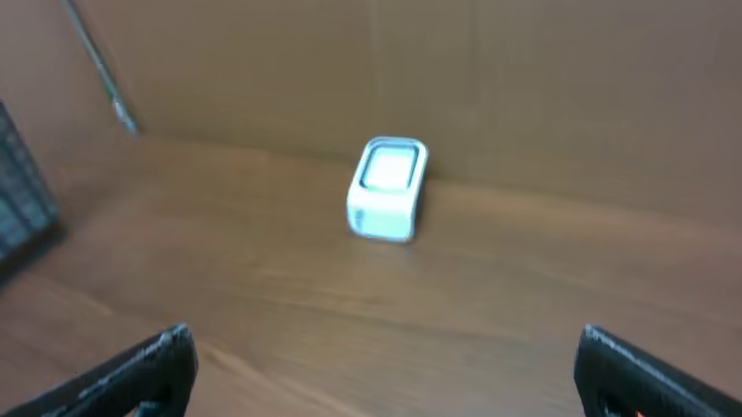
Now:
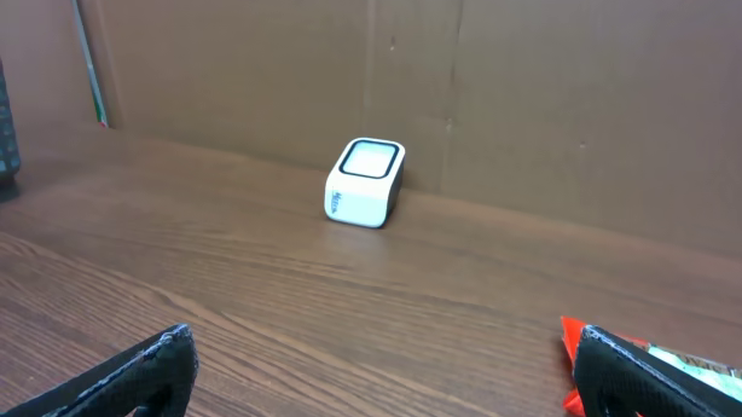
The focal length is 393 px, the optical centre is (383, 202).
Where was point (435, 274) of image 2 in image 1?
[467, 301]
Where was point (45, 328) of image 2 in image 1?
hidden
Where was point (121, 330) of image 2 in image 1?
hidden
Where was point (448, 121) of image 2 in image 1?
[472, 110]
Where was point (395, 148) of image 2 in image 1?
[416, 150]
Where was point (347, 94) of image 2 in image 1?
[359, 87]
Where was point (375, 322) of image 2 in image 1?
[409, 370]
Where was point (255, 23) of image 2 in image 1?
[249, 16]
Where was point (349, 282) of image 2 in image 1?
[382, 319]
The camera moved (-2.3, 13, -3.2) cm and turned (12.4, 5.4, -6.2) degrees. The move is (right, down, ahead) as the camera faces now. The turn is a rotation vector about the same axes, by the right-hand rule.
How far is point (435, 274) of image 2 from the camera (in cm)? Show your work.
Same point in image 1: (467, 301)
Lens distortion: small
Without the rotation = (467, 301) rotated by (-12.4, -5.4, 6.2) degrees = (418, 403)
Shift in y = 403 - 274 = 129 px
Pixels from centre = 403 - 202 = 201 px
Depth = (focal length × move down - pixels from centre × move ahead) / shift = (393 × 13 - 201 × (-3.2)) / 129 = (5109 - (-643.2)) / 129 = 5752.2 / 129 = 44.6 cm
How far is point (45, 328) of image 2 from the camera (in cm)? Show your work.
Same point in image 1: hidden, so can't triangulate
Depth by eye ≈ 34.1 cm
